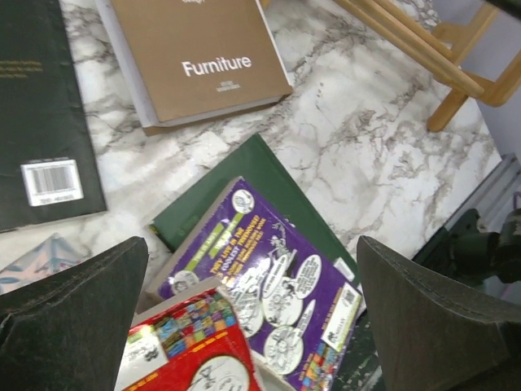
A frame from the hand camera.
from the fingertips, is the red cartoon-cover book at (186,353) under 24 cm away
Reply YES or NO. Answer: YES.
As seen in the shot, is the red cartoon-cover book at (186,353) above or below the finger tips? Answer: Below.
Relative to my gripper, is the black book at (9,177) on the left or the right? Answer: Left.
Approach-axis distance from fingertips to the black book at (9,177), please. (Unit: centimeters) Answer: Roughly 9.5 cm.
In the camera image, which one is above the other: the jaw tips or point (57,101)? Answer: Point (57,101).
